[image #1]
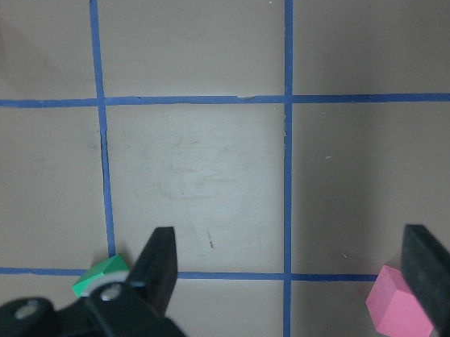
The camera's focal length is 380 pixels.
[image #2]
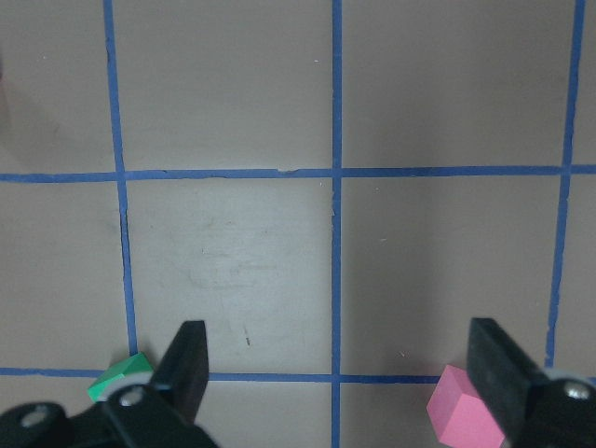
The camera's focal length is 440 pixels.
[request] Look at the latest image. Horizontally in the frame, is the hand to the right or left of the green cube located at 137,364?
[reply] right
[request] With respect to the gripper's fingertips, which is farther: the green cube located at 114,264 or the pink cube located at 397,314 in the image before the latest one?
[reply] the green cube
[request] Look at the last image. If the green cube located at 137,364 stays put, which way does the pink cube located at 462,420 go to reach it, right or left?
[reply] left
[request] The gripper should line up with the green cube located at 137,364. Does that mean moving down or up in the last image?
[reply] down
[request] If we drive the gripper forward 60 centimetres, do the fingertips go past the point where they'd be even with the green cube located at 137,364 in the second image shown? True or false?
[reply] true
